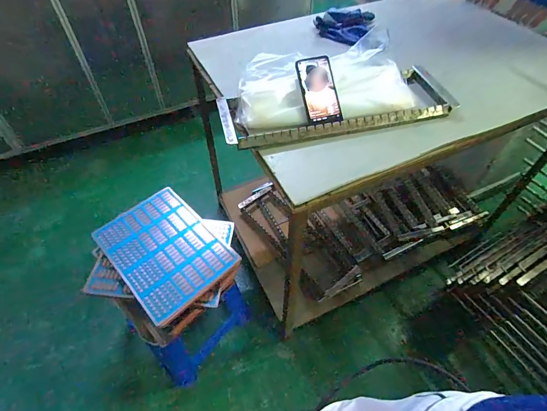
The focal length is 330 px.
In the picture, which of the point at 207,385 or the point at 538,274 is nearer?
the point at 538,274

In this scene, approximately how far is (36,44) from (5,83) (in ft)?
0.73

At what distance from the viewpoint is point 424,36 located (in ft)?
4.35

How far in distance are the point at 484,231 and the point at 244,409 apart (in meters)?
1.17

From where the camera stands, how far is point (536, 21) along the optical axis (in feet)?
3.65

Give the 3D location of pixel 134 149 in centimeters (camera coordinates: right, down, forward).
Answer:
(-79.1, -31.9, 181.4)

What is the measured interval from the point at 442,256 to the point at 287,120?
3.077ft

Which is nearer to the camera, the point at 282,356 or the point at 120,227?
the point at 120,227

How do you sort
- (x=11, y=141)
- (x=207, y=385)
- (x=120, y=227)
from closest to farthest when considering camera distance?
1. (x=120, y=227)
2. (x=207, y=385)
3. (x=11, y=141)

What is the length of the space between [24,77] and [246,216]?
119.1 centimetres

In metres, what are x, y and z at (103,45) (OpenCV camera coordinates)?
(-0.823, -0.771, 1.509)

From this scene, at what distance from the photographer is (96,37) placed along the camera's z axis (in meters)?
1.48

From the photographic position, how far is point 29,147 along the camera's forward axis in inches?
61.92

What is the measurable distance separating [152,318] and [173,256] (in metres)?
0.15

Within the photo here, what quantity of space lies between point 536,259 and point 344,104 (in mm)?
750

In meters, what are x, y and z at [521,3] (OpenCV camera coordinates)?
(0.855, -0.701, 1.140)

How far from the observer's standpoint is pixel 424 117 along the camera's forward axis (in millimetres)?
767

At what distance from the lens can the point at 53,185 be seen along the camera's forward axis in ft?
5.38

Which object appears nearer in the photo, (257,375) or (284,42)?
(284,42)

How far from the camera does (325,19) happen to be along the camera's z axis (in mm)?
1017

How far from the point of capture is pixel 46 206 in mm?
1637

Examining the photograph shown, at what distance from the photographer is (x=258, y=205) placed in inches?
55.83

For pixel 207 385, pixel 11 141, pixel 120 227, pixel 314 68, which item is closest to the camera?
pixel 314 68
